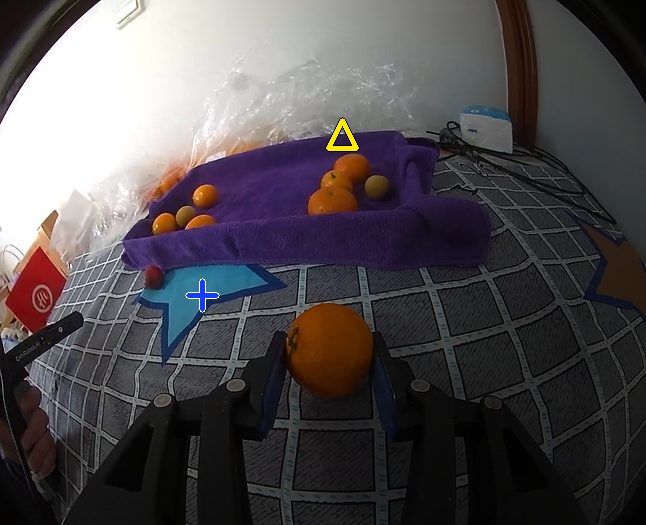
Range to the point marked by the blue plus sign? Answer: Approximately 18.9 centimetres
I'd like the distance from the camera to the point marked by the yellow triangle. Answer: Approximately 30.0 centimetres
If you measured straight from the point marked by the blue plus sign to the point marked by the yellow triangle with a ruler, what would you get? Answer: Approximately 26.7 centimetres
